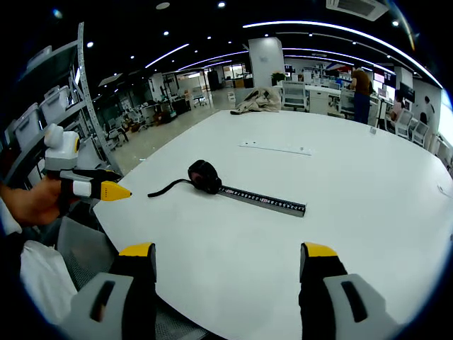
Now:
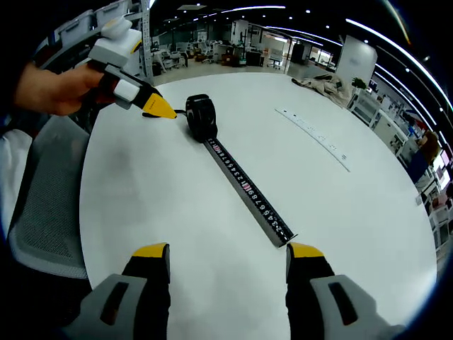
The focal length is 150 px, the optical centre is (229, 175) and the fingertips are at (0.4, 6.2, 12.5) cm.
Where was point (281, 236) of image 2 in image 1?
[300, 210]
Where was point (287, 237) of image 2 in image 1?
[303, 208]
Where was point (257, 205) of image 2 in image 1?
[277, 204]
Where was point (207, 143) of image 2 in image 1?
[220, 191]
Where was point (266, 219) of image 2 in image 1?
[286, 208]
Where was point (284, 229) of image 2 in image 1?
[299, 206]
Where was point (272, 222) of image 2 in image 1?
[290, 207]
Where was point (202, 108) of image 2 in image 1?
[208, 169]
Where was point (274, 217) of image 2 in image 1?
[289, 204]
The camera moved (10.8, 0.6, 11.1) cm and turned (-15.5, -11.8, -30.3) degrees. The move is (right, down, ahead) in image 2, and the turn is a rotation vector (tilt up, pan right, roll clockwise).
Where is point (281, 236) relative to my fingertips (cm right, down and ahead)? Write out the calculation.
In image 1: (300, 210)
Lens distortion: small
With the camera's turn undone = (300, 210) rotated by (15.5, 11.8, 30.3) degrees = (316, 213)
Parallax in x = 316 - 281 = 35 px
Pixels from centre = 316 - 229 = 87 px
Depth = (focal length * move right - pixels from centre * move ahead) / parallax = (150 * 10.8 - 87 * 11.1) / 35 = (1620 - 965.7) / 35 = 654.3 / 35 = 18.7 cm
Right of the camera ≈ 7.3 cm
Down from the camera ≈ 8.6 cm
Offset = (right, down, depth) - fingertips = (7.3, 8.6, 18.7) - (0.4, 6.2, 12.5) = (6.9, 2.4, 6.2) cm
If I closed now, would that point be between the fingertips? no
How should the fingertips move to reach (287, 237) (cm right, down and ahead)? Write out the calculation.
In image 1: (303, 208)
Lens distortion: noticeable, but triangulation still works here
With the camera's turn undone = (303, 208) rotated by (15.5, 11.8, 30.3) degrees = (320, 213)
Parallax in x = 320 - 287 = 33 px
Pixels from centre = 320 - 229 = 91 px
Depth = (focal length * move right - pixels from centre * move ahead) / parallax = (150 * 10.8 - 91 * 11.1) / 33 = (1620 - 1010.1) / 33 = 609.9 / 33 = 18.5 cm
Right of the camera ≈ 8.1 cm
Down from the camera ≈ 8.7 cm
Offset = (right, down, depth) - fingertips = (8.1, 8.7, 18.5) - (0.4, 6.2, 12.5) = (7.7, 2.5, 6.0) cm
If I closed now, would that point be between the fingertips? no
